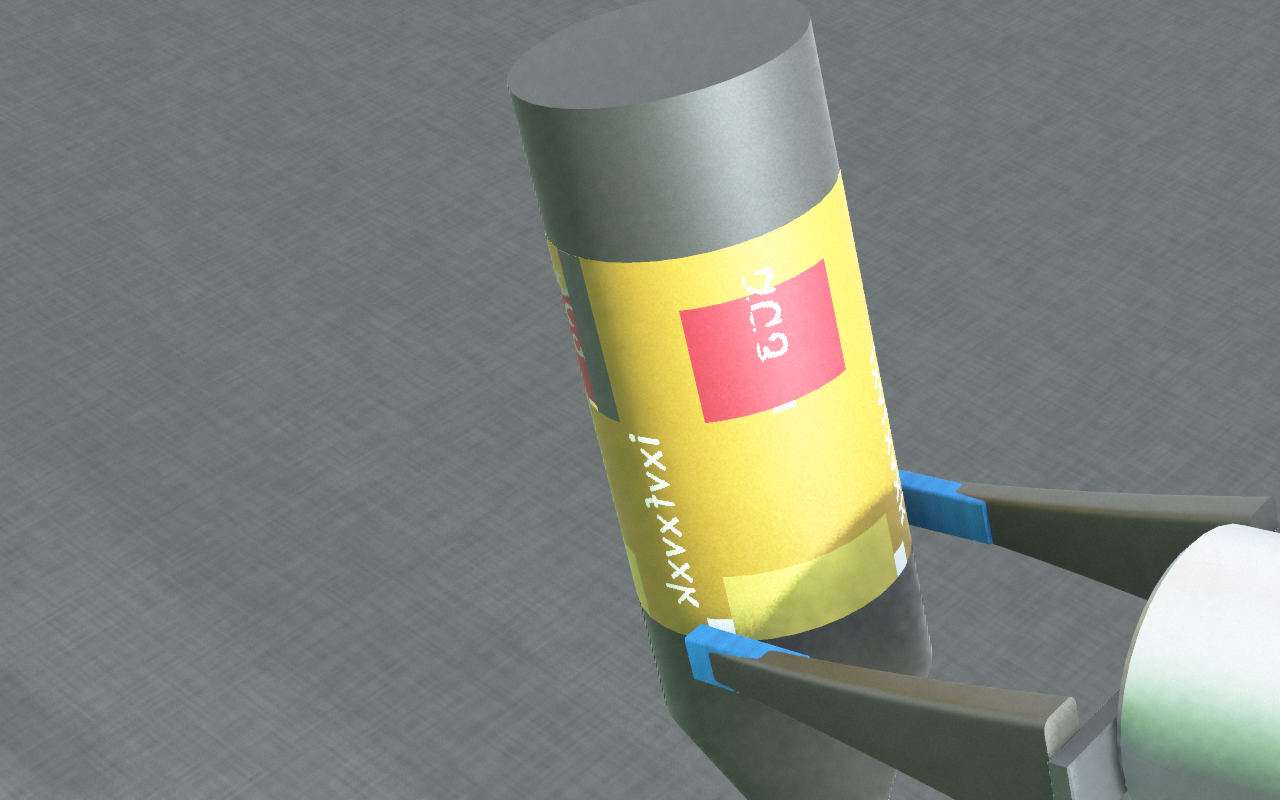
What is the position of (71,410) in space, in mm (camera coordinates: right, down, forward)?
(-305, 6, 1282)

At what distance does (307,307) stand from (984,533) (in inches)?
30.96

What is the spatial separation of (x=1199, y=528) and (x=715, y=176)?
152 millimetres

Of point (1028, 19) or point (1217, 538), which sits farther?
point (1028, 19)

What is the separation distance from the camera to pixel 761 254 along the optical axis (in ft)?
1.879

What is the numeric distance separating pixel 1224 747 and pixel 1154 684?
0.021 m

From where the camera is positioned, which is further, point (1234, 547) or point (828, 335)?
point (828, 335)

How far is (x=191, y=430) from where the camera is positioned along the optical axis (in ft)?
4.183

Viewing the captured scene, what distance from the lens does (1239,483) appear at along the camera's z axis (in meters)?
1.299

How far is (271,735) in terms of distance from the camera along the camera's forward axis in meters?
1.095

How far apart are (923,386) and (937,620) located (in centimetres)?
20.0

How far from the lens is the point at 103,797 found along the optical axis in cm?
105.8

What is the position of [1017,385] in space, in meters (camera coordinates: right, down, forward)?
(0.215, -0.008, 1.360)

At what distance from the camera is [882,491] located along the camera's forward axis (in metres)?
0.620

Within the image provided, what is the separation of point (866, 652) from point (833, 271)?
0.106m

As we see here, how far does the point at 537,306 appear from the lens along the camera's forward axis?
139.2 cm

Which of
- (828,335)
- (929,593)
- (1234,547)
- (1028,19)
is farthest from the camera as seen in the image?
(1028,19)

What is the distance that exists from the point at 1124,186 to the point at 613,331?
1.020m

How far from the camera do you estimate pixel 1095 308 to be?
4.691 feet

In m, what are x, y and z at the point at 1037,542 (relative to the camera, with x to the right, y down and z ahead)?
(0.106, 0.038, 0.637)

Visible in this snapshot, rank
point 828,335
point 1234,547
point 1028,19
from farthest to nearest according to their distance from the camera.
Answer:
point 1028,19 > point 828,335 > point 1234,547

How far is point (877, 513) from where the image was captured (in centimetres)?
61.9
